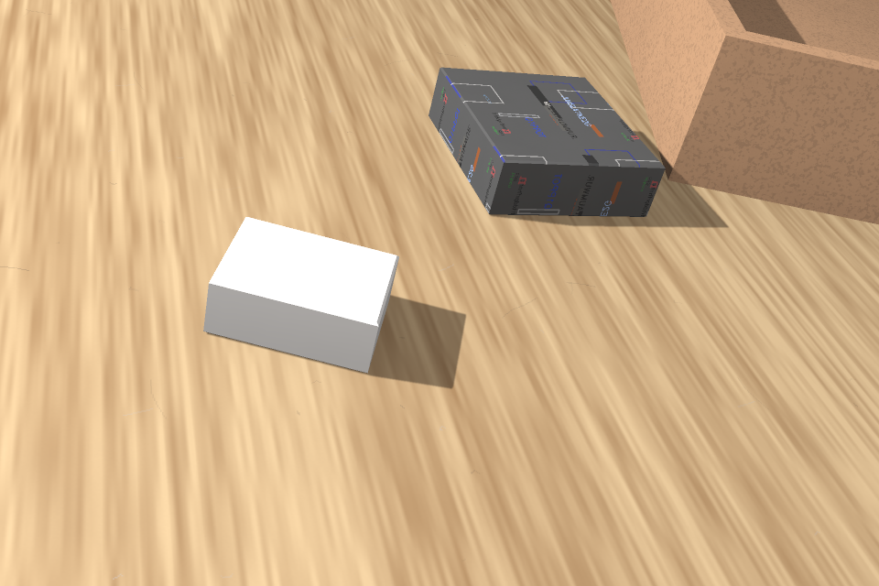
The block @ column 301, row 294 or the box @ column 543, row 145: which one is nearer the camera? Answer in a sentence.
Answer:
The block is closer to the camera.
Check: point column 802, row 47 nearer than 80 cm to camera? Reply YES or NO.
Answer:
YES
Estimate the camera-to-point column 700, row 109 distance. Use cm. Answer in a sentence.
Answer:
It's about 48.2 cm away.
